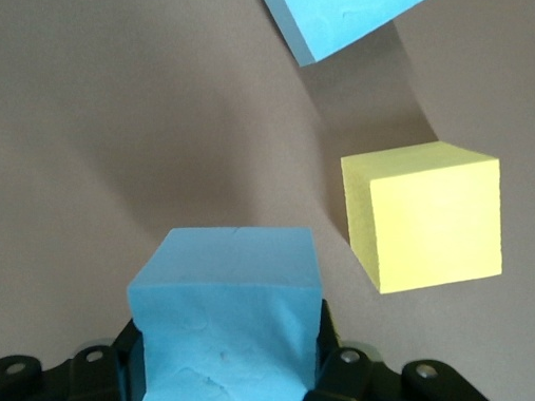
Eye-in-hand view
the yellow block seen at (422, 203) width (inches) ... 3.2
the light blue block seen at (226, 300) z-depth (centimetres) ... 12.6
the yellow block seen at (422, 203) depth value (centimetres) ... 19.3
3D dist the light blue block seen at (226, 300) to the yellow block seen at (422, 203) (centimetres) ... 11.2
